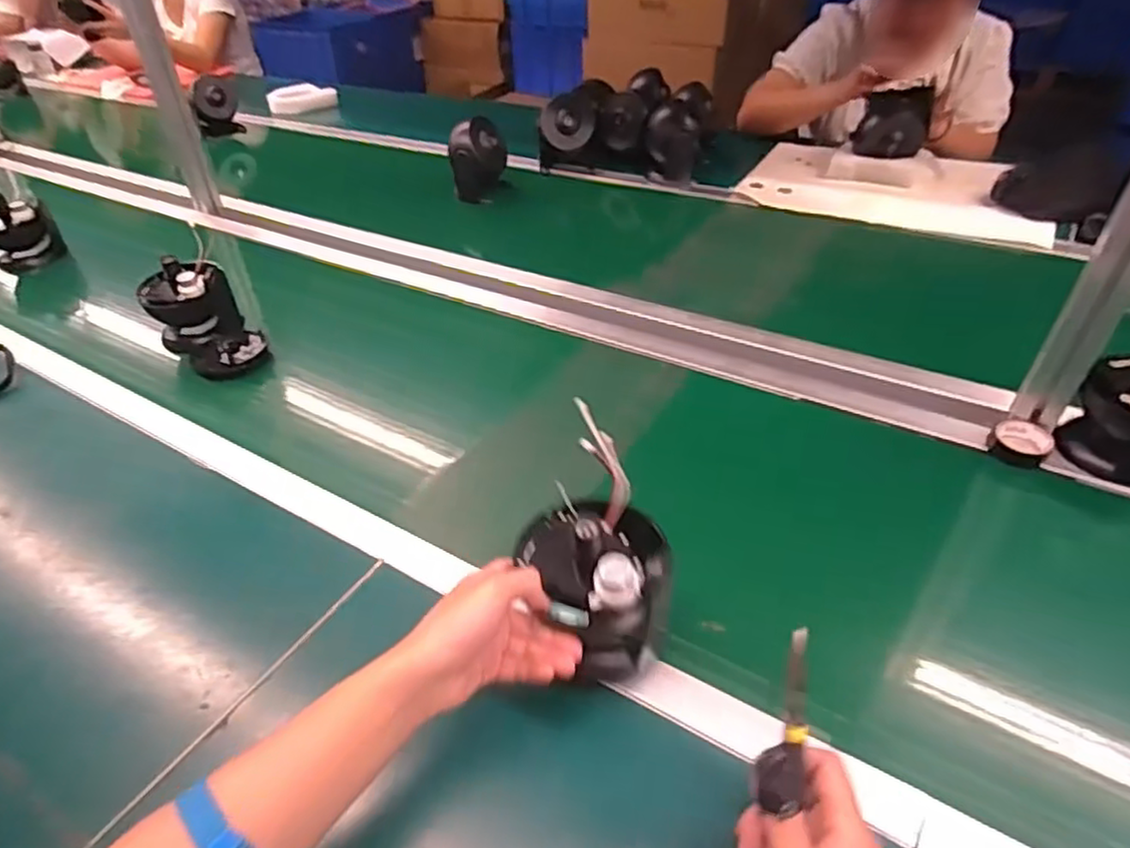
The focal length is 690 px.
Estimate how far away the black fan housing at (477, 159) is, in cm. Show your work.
Opposite edges: (477, 116), (477, 203)
True size ~ 17.2 cm
Size in pixels = 203 - 116 = 87 px
Depth = focal length * true size / size in pixels = 690 * 17.2 / 87 = 136.4 cm
